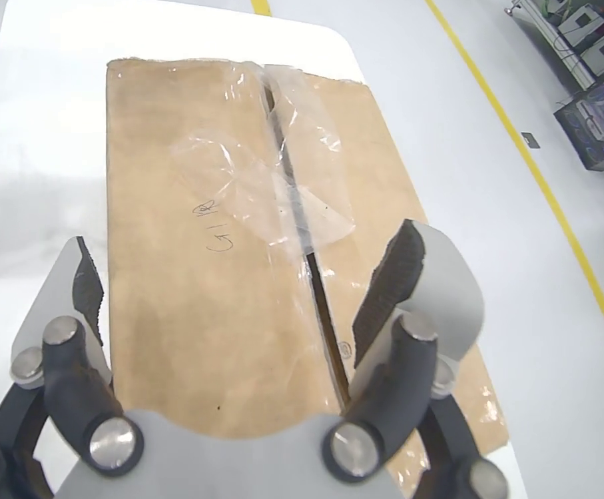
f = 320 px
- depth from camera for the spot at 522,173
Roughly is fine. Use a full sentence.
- The distance between the lens and the spot at 522,173 is 194cm.
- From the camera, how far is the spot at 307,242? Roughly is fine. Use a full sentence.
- Seen from the camera, the spot at 307,242 lies at a depth of 22cm.
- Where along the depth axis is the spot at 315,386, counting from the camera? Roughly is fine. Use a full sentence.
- By my estimate, the spot at 315,386 is 19cm from the camera.
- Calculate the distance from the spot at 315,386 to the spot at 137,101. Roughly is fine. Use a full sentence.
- The spot at 315,386 and the spot at 137,101 are 22cm apart.
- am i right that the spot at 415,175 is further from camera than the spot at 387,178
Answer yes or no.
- Yes.
